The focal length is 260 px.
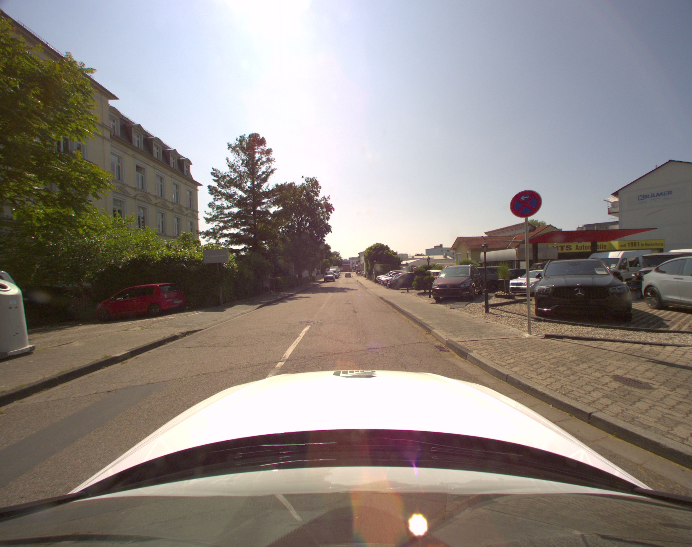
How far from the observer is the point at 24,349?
5050mm

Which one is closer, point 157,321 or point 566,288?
point 566,288

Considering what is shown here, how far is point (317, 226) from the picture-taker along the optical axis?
1240 inches

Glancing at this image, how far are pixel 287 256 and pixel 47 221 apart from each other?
1964 cm

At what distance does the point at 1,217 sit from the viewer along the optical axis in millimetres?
8175

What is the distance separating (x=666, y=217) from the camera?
36.3 meters

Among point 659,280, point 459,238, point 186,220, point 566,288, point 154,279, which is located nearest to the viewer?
point 566,288

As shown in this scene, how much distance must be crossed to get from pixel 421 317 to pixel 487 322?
6.23 ft

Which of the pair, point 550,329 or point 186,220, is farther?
point 186,220

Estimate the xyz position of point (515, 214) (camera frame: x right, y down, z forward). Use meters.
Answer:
(3.61, -1.24, 5.68)

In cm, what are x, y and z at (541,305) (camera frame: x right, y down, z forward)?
(537, 93, 729)

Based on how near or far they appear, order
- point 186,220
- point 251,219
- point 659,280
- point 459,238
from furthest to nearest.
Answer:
point 459,238
point 186,220
point 251,219
point 659,280

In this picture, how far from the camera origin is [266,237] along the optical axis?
24.4 meters

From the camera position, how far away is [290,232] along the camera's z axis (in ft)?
102

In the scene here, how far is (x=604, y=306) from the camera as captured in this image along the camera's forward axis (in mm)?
6424

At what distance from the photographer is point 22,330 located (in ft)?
16.7

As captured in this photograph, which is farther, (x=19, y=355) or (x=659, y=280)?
(x=659, y=280)

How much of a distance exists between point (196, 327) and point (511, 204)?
914 cm

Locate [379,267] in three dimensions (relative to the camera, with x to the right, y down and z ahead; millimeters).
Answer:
(4537, -746, 40487)

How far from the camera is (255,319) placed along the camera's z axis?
9.25 metres

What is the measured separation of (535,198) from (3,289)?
10769mm

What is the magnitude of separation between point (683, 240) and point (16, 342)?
2359 inches

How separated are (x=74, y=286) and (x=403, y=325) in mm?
19439
